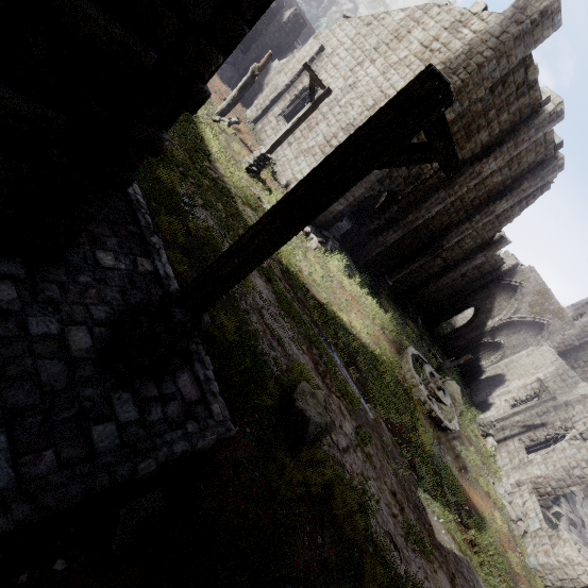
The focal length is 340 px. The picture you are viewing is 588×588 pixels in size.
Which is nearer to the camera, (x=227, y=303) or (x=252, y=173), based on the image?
(x=227, y=303)

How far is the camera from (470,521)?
11024 millimetres

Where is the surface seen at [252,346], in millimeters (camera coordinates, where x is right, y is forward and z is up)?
(-987, 8204, -1262)

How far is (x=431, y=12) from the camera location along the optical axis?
1533 cm

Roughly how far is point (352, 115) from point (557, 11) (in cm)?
822

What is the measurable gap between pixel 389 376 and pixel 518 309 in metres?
22.1

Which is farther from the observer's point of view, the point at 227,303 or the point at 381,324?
the point at 381,324

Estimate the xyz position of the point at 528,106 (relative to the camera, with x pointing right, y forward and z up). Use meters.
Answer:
(10.79, 15.34, 8.57)

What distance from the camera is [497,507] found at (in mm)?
14142

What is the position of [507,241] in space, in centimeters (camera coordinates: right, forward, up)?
(1555, 2420, 377)

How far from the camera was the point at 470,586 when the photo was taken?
8.83 metres

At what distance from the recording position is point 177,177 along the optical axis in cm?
1031

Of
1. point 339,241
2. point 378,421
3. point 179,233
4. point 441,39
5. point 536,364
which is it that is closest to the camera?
point 179,233

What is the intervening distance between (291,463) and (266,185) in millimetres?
12973

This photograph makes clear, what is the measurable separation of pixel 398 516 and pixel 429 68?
9.47 m

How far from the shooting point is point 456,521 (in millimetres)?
10566

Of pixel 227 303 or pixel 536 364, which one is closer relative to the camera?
pixel 227 303

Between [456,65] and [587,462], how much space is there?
61.6 ft

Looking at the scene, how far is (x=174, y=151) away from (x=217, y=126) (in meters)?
6.08

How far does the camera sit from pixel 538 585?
12.5 metres

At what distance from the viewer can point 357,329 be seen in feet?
44.9

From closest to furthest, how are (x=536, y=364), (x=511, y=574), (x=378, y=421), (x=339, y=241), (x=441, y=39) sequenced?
(x=378, y=421) < (x=511, y=574) < (x=441, y=39) < (x=339, y=241) < (x=536, y=364)

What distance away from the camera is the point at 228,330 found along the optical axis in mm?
7649
